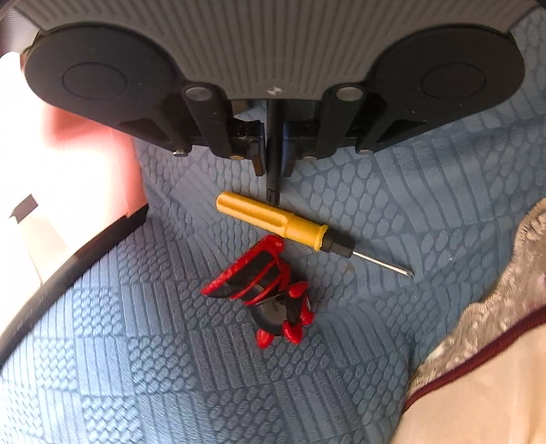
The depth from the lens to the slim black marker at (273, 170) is 14.7 cm.
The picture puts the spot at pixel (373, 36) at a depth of 3.8 cm.
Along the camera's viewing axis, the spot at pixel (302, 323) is 20.2 cm out.
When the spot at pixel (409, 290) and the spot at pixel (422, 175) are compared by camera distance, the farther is the spot at pixel (409, 290).
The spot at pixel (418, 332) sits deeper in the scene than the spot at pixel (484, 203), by 7.4 cm.
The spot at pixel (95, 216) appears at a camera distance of 24.4 cm.
